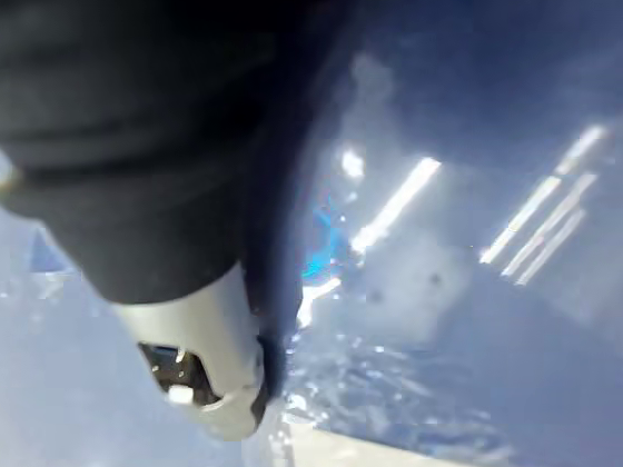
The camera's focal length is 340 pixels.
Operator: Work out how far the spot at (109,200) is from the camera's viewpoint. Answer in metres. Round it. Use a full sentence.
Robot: Relative to the camera, the spot at (109,200) sits at a depth of 0.07m.
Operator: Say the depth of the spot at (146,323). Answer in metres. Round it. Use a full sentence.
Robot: The image puts the spot at (146,323) at a depth of 0.08m.
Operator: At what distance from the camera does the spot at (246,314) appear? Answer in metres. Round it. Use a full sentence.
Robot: The image puts the spot at (246,314) at a depth of 0.10m.
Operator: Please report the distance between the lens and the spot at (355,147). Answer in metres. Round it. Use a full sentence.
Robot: Measured from the camera, the spot at (355,147) is 0.11m away.
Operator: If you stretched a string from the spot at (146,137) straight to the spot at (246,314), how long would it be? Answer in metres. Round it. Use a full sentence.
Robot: The spot at (246,314) lies at a distance from the spot at (146,137) of about 0.05m.
